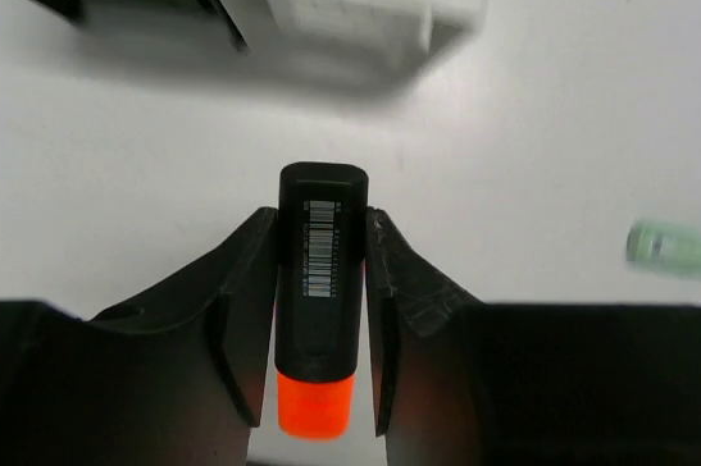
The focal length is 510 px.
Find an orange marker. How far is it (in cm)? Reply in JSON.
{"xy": [322, 196], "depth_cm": 13.2}
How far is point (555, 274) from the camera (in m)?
0.327
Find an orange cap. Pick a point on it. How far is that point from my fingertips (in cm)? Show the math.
Where the fingertips would meet: pixel (321, 220), depth ≈ 14.9 cm
Orange cap: pixel (314, 409), depth ≈ 16.1 cm
Ahead = object depth - fingertip depth = 16.1 - 14.9 = 1.2 cm
Right of the fingertips ≈ -0.3 cm
Down from the fingertips ≈ 6.2 cm
Total distance = √(ahead² + right² + down²) = √(1.2² + (-0.3)² + 6.2²) = 6.3 cm
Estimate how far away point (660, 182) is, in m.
0.332
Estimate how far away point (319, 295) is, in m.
0.142
